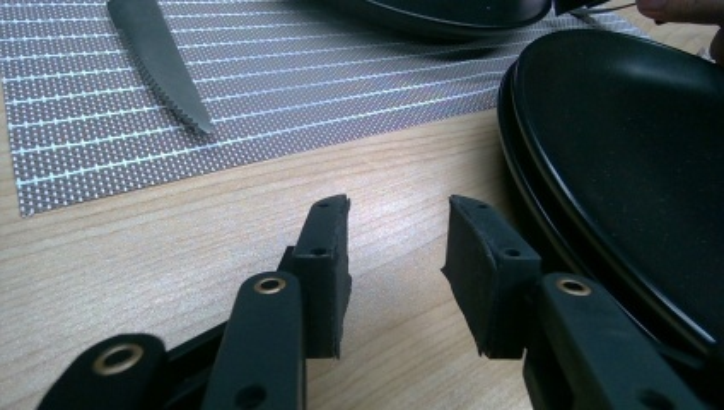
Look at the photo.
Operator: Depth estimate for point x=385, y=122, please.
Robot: I'd estimate 169 millimeters.
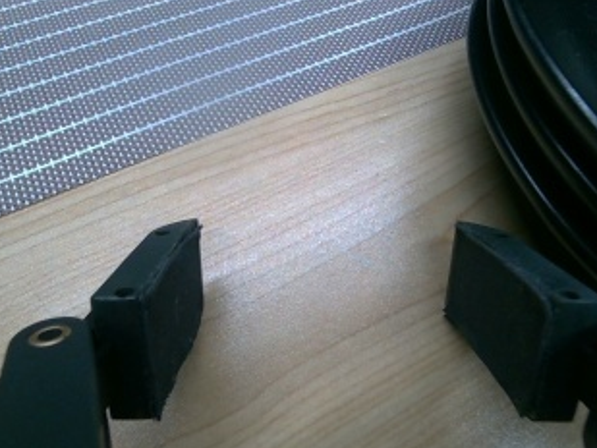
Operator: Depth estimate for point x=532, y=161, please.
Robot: I'd estimate 96 millimeters.
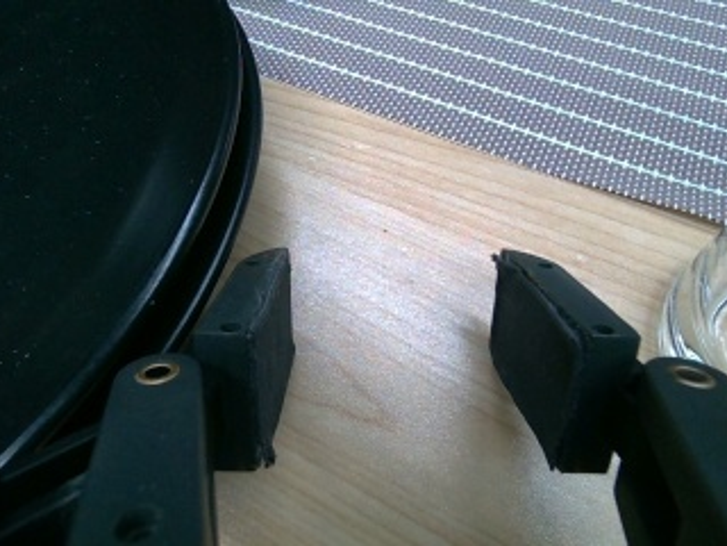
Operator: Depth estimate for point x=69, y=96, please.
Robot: I'd estimate 121 millimeters.
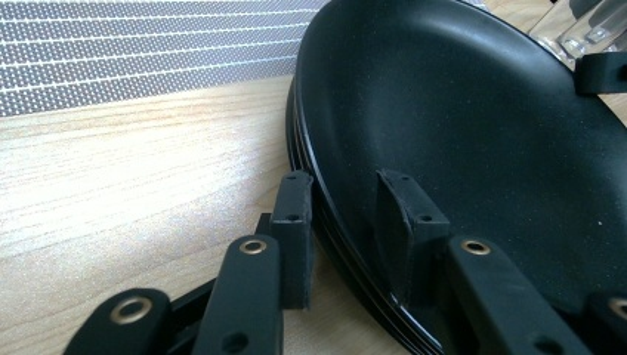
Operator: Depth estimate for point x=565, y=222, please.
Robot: I'd estimate 178 millimeters.
